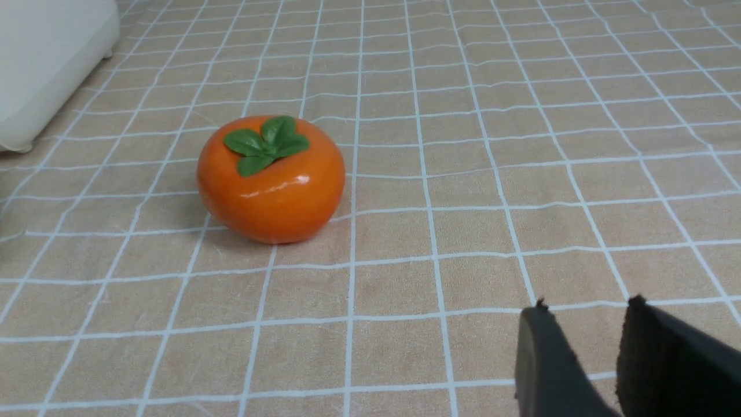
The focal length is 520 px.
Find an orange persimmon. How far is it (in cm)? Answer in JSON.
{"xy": [271, 164], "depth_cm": 29.0}
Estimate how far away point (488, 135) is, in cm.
38.7
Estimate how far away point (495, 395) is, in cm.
23.6
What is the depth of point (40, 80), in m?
0.408
